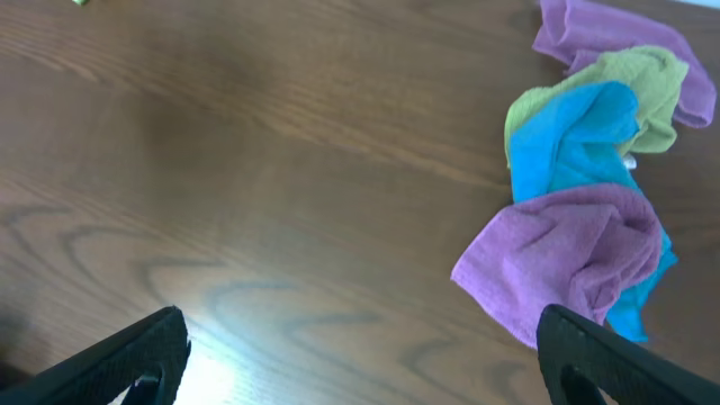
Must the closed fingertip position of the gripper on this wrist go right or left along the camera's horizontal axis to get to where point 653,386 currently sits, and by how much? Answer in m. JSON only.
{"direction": "right", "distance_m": 0.049}

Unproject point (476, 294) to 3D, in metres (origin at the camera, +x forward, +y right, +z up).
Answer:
(0.398, 0.131, -0.102)

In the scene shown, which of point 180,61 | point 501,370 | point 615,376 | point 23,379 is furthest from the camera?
point 180,61

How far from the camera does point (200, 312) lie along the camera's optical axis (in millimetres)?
421

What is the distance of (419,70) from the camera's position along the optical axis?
491mm

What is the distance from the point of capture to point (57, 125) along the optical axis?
1.645ft

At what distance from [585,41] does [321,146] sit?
0.350 m

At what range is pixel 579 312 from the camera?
0.351 m

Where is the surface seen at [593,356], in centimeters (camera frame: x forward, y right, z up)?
(7.3, 4.8, -3.1)

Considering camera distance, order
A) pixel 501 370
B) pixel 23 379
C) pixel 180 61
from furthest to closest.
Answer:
pixel 180 61
pixel 23 379
pixel 501 370

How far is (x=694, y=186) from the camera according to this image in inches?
16.76

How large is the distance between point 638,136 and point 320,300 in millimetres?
415

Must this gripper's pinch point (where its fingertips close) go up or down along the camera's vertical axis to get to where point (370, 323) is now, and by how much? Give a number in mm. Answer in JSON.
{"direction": "down", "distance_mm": 102}

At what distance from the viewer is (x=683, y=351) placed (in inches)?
14.92

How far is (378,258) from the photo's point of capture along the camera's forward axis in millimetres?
425

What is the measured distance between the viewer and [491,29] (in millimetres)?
501

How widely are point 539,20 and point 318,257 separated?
44.0 centimetres

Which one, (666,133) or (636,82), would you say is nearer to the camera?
(636,82)

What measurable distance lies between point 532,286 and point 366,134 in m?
0.259

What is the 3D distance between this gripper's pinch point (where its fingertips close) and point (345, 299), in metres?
0.329

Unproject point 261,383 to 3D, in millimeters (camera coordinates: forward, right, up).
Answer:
(396, -104, -199)

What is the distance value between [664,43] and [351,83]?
1.256 feet

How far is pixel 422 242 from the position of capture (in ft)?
1.401

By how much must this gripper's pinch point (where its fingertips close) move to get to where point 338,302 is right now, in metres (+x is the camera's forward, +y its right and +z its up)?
(0.319, -0.021, -0.080)

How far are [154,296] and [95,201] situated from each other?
0.154 meters

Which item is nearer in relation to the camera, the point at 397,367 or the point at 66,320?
the point at 397,367

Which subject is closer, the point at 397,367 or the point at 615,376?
the point at 615,376
